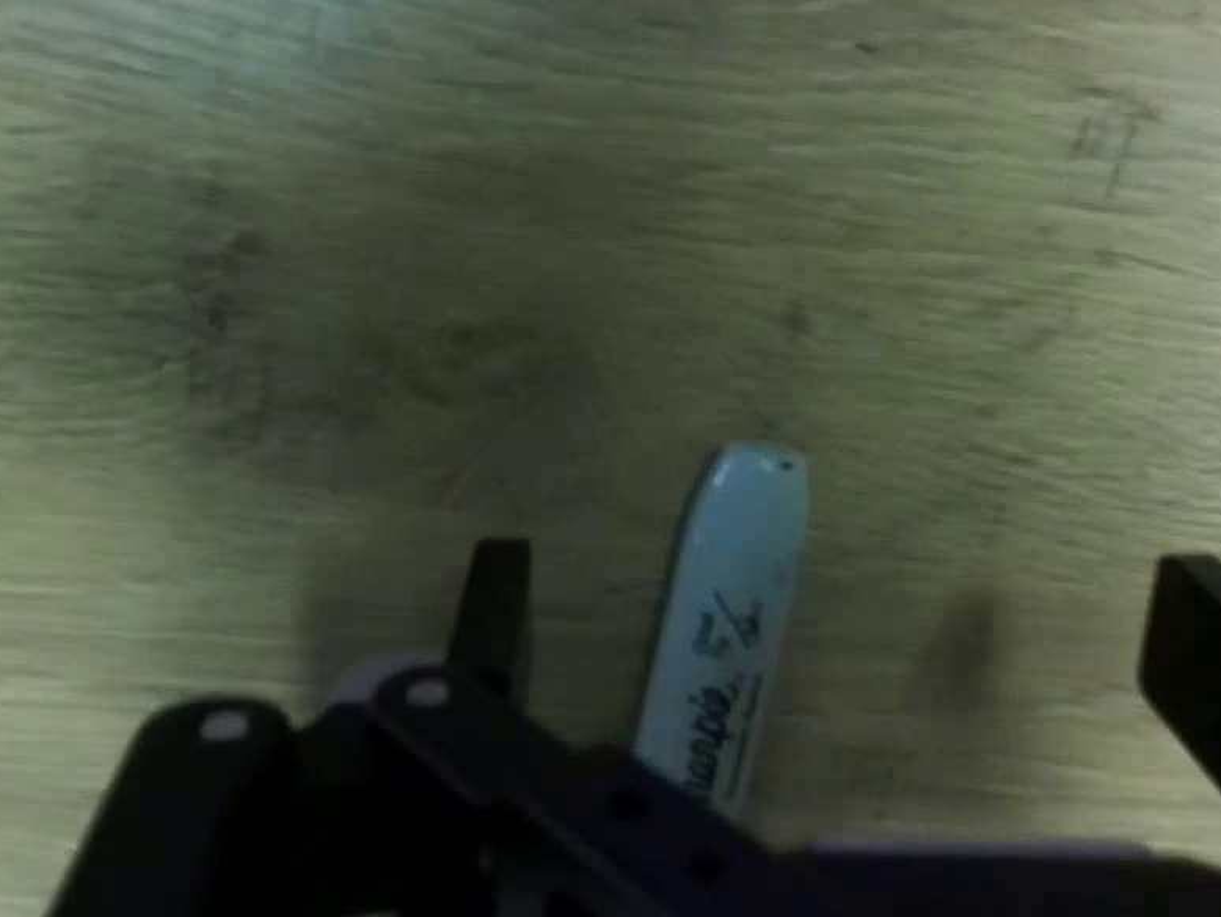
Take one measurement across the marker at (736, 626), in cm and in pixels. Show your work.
True size ≈ 2.2 cm
Endpoints: (662, 608), (784, 638)
Apparent size = √((784 - 662)² + (638 - 608)²) = 126 px
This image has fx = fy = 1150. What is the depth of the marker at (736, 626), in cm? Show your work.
Depth = focal length · true size / apparent size = 1150 · 2.2 / 126 = 20.1 cm
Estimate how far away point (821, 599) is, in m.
0.206
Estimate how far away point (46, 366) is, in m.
0.169
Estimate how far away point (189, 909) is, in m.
0.085
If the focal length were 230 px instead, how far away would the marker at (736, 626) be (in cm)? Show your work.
Depth = focal length · true size / apparent size = 230 · 2.2 / 126 = 4.0 cm
